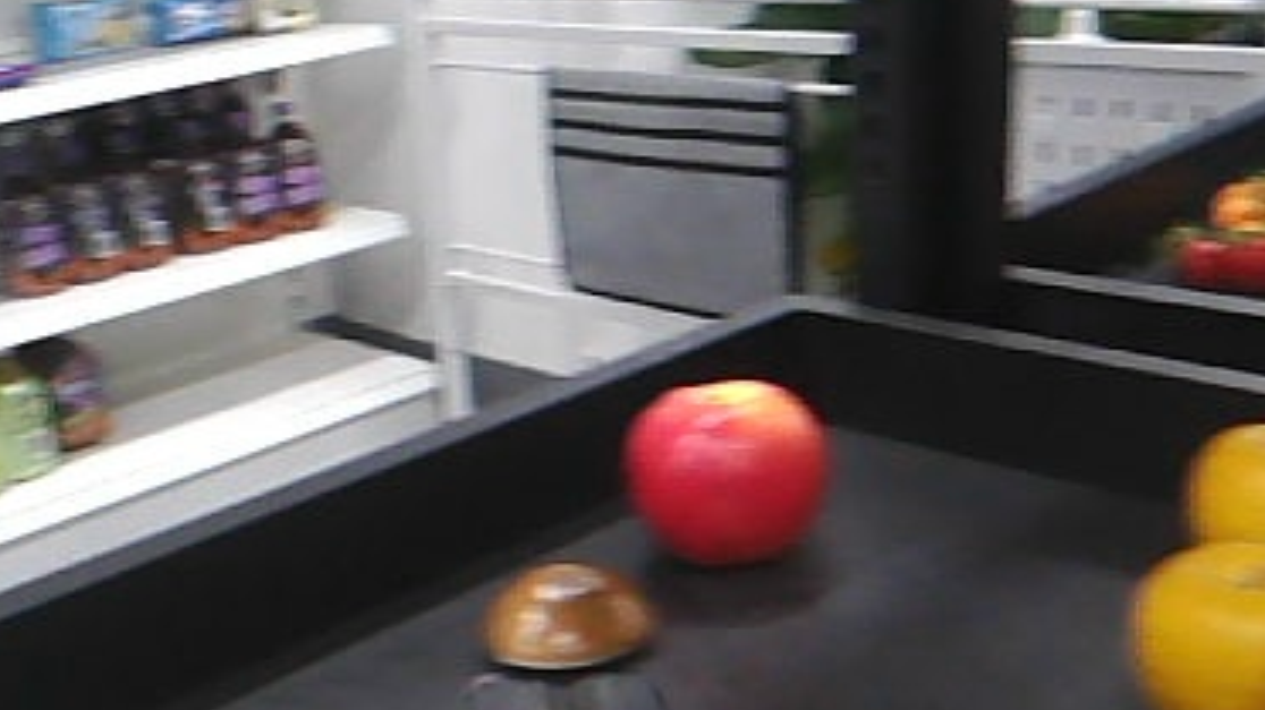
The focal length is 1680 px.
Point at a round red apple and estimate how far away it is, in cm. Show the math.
Pixel: (726, 456)
Edge pixels: (627, 473), (828, 473)
Size in pixels = 828 - 627 = 201 px
True size: about 9.9 cm
Distance from the camera = focal length * true size / size in pixels = 1680 * 9.9 / 201 = 82.7 cm
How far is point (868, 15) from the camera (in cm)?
96.7
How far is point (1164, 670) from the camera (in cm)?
63.9
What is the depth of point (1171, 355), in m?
0.956
